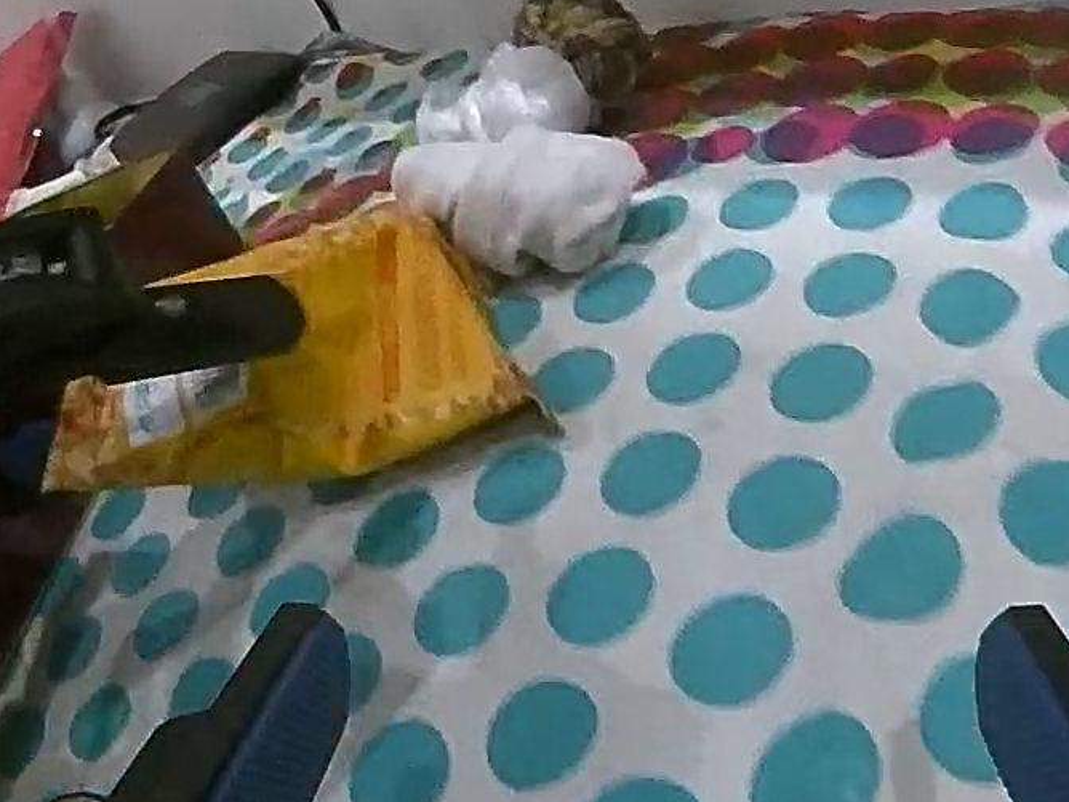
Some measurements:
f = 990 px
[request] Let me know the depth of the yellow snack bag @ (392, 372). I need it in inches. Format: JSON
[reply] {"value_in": 9.5}
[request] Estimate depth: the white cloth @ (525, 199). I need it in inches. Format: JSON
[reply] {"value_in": 10.8}
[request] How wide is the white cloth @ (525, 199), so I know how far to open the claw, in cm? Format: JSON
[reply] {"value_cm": 4.3}
